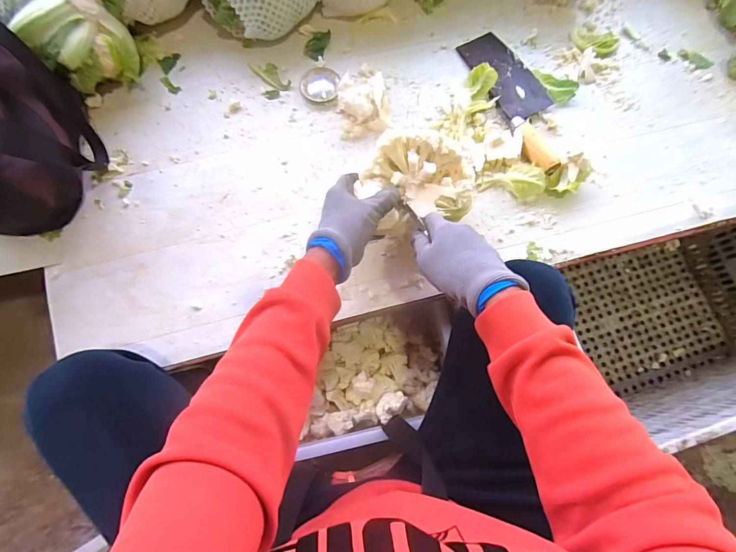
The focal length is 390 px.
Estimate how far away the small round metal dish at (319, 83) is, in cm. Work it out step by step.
Opposite edges: (299, 85), (338, 85)
True span ≈ 6.2 cm
Span in the image = 338 - 299 = 39 px
Depth = focal length · true span / span in the image = 390 · 6.2 / 39 = 62.0 cm
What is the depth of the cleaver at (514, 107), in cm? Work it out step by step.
Opposite edges: (478, 36), (561, 165)
True span ≈ 24.3 cm
Span in the image = √((561 - 478)² + (165 - 36)²) = 153 px
Depth = focal length · true span / span in the image = 390 · 24.3 / 153 = 61.9 cm
